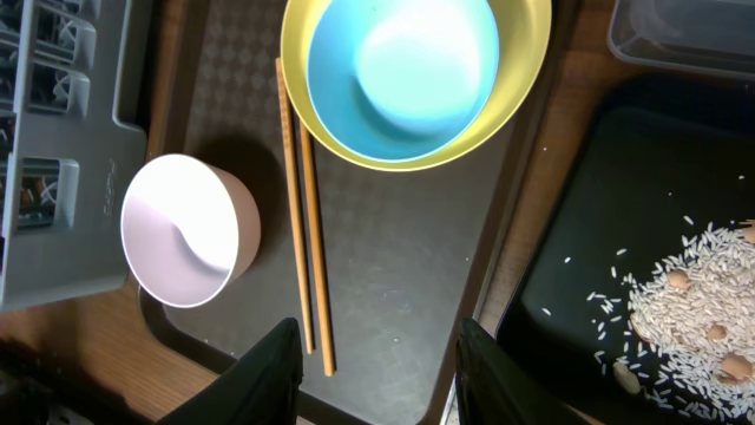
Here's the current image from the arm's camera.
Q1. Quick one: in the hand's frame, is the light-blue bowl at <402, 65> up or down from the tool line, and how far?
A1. Up: 5.2 centimetres.

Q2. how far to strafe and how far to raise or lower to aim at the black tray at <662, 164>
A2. Right: 17.2 centimetres / up: 0.2 centimetres.

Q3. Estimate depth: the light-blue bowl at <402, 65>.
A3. 27.2 centimetres.

